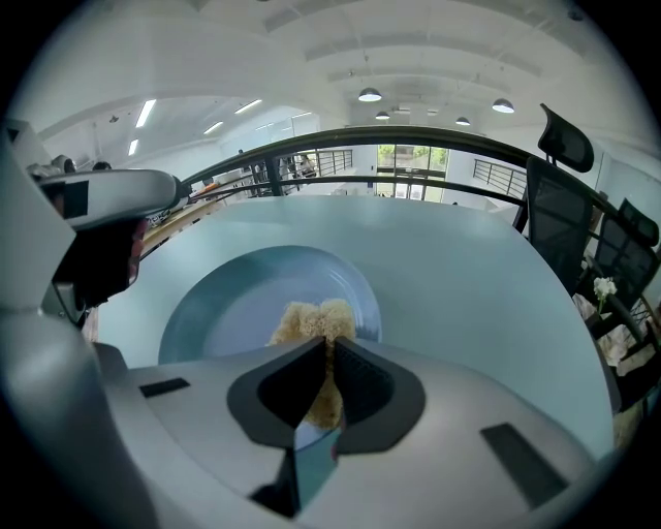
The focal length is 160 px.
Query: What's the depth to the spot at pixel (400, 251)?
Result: Looking through the camera, the spot at pixel (400, 251) is about 10.5 inches away.
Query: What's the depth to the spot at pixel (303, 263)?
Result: Looking through the camera, the spot at pixel (303, 263) is about 9.0 inches away.
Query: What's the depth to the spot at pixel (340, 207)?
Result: Looking through the camera, the spot at pixel (340, 207) is about 19.1 inches away.
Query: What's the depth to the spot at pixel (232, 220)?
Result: Looking through the camera, the spot at pixel (232, 220) is about 20.1 inches away.
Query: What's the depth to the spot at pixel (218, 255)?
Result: Looking through the camera, the spot at pixel (218, 255) is about 12.6 inches away.
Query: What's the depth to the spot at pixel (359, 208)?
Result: Looking through the camera, the spot at pixel (359, 208) is about 18.1 inches away.
